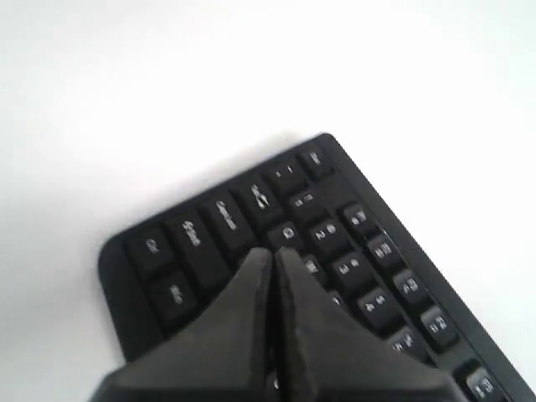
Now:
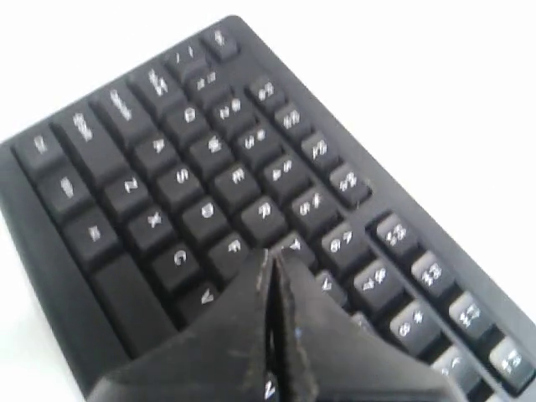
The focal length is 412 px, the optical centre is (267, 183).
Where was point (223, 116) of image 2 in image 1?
[318, 238]
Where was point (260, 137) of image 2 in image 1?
[352, 263]
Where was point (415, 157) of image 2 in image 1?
[488, 293]
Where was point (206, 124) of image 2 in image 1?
[303, 244]
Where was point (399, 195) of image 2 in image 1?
[480, 339]
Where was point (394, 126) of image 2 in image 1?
[468, 257]
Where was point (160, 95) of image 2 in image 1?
[261, 208]
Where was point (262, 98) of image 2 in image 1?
[354, 223]
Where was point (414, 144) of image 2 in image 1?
[486, 279]
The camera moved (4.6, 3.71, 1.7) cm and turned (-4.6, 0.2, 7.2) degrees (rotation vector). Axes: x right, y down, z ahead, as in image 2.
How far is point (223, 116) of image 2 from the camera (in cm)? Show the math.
Match in image 1: (318, 238)
Lens distortion: small
Corrected for the turn = (318, 238) rotated by (4.6, -0.2, -7.2) degrees = (321, 198)
Parallax in x = 321 − 223 = 98 px
Pixels from centre = 321 − 267 = 54 px
Depth = (focal length × move right − pixels from centre × move ahead) / parallax = (412 × 4.6 − 54 × 1.7) / 98 = (1895.2 − 91.8) / 98 = 1803.4 / 98 = 18.4 cm
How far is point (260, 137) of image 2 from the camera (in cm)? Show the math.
Match in image 1: (352, 263)
Lens distortion: small
Corrected for the turn = (352, 263) rotated by (4.6, -0.2, -7.2) degrees = (357, 218)
Parallax in x = 357 − 260 = 97 px
Pixels from centre = 357 − 267 = 90 px
Depth = (focal length × move right − pixels from centre × move ahead) / parallax = (412 × 4.6 − 90 × 1.7) / 97 = (1895.2 − 153) / 97 = 1742.2 / 97 = 18.0 cm
